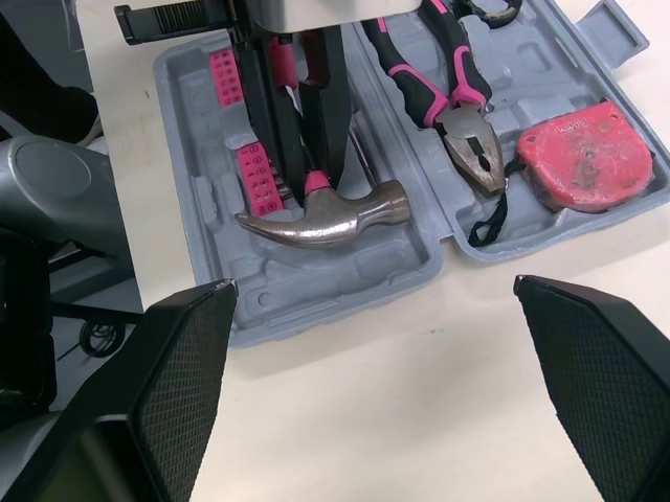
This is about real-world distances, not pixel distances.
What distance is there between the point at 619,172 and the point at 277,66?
0.571ft

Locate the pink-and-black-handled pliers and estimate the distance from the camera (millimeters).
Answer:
(462, 93), 228 millimeters

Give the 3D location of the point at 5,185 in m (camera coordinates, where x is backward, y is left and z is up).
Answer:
(-0.315, 0.259, 0.052)

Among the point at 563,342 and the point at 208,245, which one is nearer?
the point at 563,342

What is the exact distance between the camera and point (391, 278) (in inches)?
7.99

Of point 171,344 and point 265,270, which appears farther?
point 265,270

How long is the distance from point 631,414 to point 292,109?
146 mm

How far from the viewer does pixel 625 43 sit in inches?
8.83

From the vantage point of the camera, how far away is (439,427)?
7.95 inches

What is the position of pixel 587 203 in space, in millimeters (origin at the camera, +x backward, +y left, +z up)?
(-200, -125, 24)

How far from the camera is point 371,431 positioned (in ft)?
0.669

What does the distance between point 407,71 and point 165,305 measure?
0.211 metres

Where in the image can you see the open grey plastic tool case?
[345, 283]

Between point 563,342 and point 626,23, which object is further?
point 626,23

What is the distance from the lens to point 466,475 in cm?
19.3

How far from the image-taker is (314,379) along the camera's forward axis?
0.213 m

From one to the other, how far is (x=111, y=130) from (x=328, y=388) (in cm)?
22.3

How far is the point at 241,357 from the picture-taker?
21.7cm

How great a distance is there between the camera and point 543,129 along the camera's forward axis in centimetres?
21.8

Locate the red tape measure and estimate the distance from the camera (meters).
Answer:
(586, 157), 0.208 meters
